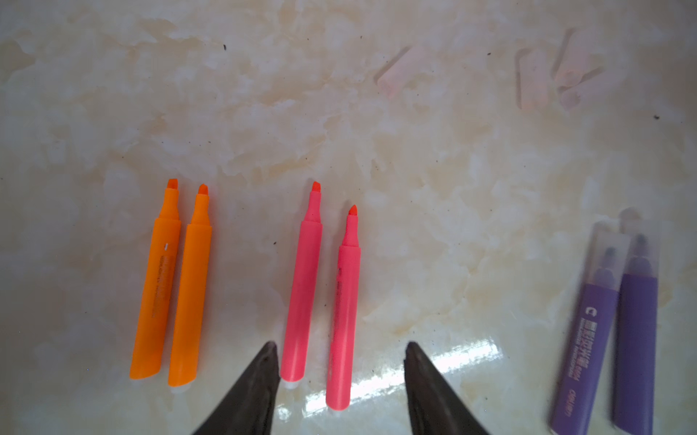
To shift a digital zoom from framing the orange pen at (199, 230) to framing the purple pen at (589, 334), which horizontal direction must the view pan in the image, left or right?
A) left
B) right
B
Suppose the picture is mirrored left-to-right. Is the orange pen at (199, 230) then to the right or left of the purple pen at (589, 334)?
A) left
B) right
B
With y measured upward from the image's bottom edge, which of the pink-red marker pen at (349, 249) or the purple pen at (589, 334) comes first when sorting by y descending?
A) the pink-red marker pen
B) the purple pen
A
